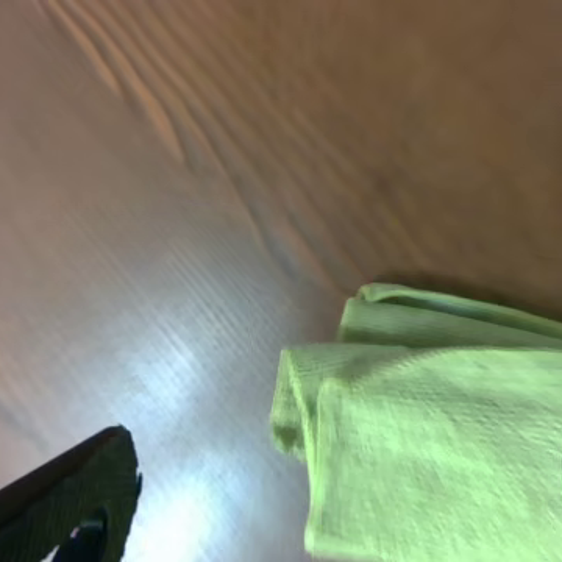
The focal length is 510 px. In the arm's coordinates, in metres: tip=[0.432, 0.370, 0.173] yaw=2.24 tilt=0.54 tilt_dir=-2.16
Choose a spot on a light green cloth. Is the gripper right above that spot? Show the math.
Light green cloth: pixel (430, 411)
Going straight down, the gripper lands at: (397, 383)
Error right in the picture: about 0.013 m
Error up in the picture: about -0.012 m
Picture right, in the arm's axes = (cos(yaw), sin(yaw)) = (cos(2.24), sin(2.24)) = (-0.620, 0.784)
Picture up, in the arm's axes = (-sin(yaw), cos(yaw)) = (-0.784, -0.620)
Move = error right * picture right + error up * picture up = 0.013 * (-0.620, 0.784) + (-0.012) * (-0.784, -0.620) = (0.001, 0.018) m
New position = tip + move = (0.432, 0.370) + (0.001, 0.018) = (0.433, 0.388) m
Distance to move = sqrt(0.001^2 + 0.018^2) = 0.018 m
Lined up (within 0.02 m)? 0.018 < 0.02, so yes
